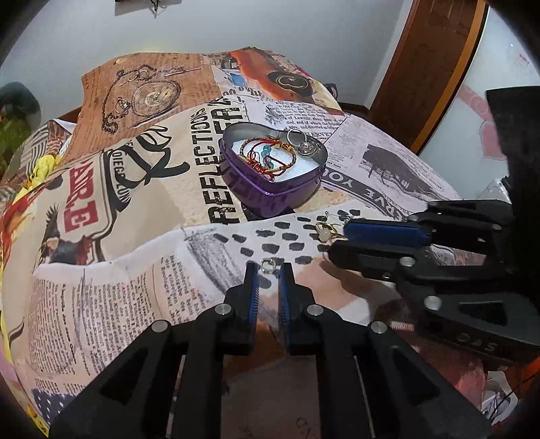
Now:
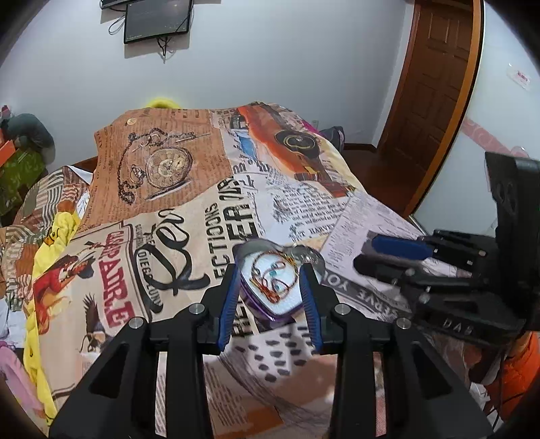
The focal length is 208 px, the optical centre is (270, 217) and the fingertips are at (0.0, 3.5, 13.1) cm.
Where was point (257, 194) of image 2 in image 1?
[248, 103]
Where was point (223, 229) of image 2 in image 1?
[210, 124]
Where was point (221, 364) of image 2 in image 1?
[191, 255]
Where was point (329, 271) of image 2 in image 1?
[330, 169]
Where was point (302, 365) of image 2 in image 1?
[307, 263]
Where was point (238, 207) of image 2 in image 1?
[227, 109]
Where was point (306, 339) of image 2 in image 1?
[309, 231]
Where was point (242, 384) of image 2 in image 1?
[220, 287]
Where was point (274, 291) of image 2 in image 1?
[268, 167]
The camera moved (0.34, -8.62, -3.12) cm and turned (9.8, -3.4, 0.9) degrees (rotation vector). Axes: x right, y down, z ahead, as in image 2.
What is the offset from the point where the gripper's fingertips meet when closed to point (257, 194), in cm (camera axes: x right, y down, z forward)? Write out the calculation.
Match in image 1: (248, 103)
Lens distortion: too large to triangulate
Depth ≈ 34.2 cm
Right of the camera = (x − centre x) × depth ÷ focal length = (257 − 270) × 34.2 ÷ 208 = -2.1 cm
Down from the camera = (y − centre y) × depth ÷ focal length = (194 − 217) × 34.2 ÷ 208 = -3.8 cm
Offset = (right, down, depth) − fingertips = (-2.1, -3.8, 34.2) − (0.0, 3.5, 13.1) = (-2.1, -7.3, 21.1) cm
Would closing now pinch that exact spot? no
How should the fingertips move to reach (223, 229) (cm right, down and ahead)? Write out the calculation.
Match in image 1: (210, 124)
Lens distortion: too large to triangulate
Depth ≈ 27.7 cm
Right of the camera = (x − centre x) × depth ÷ focal length = (223 − 270) × 27.7 ÷ 208 = -6.3 cm
Down from the camera = (y − centre y) × depth ÷ focal length = (229 − 217) × 27.7 ÷ 208 = 1.6 cm
Offset = (right, down, depth) − fingertips = (-6.3, 1.6, 27.7) − (0.0, 3.5, 13.1) = (-6.3, -1.9, 14.6) cm
Would closing now pinch that exact spot? no
